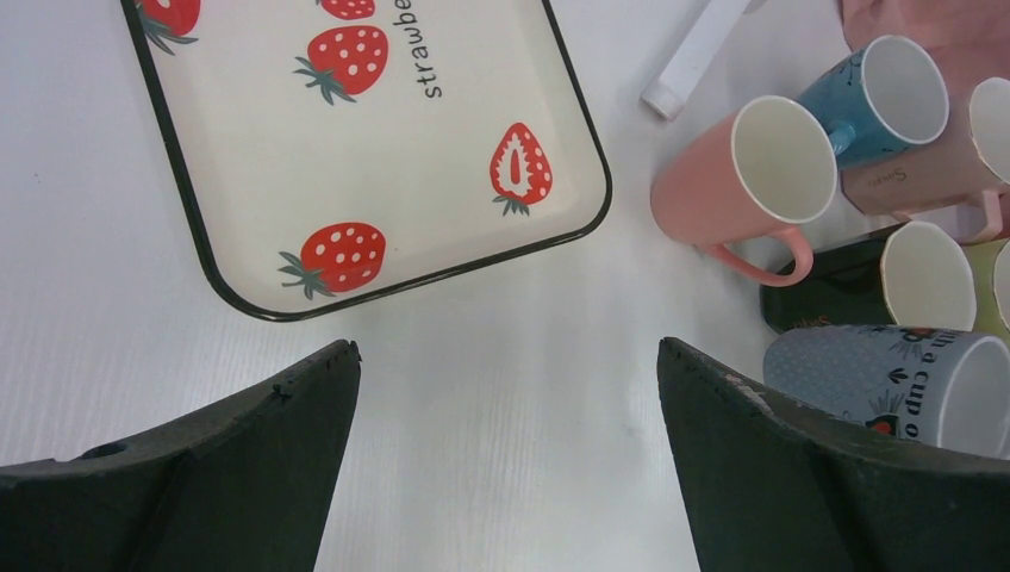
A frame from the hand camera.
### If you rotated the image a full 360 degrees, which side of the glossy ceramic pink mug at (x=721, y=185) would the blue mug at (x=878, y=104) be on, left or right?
right

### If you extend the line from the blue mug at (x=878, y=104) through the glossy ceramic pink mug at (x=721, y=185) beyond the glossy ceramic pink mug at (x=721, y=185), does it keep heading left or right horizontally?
left

